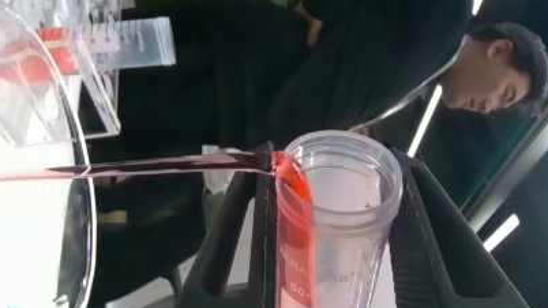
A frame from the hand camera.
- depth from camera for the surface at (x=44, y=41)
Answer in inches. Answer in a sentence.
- The camera is 11 in from the surface at (x=44, y=41).
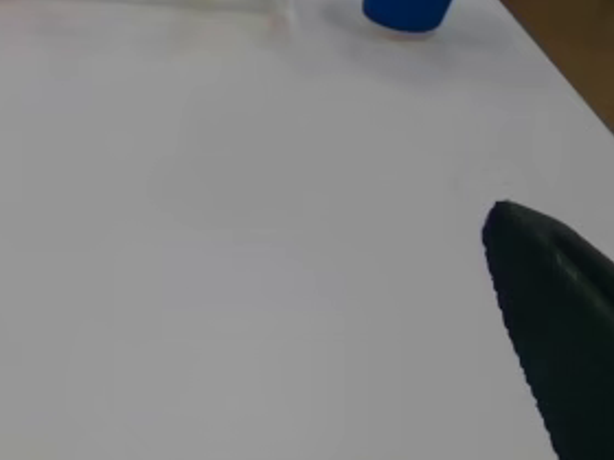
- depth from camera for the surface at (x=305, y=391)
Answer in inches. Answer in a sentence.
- The camera is 11 in from the surface at (x=305, y=391).
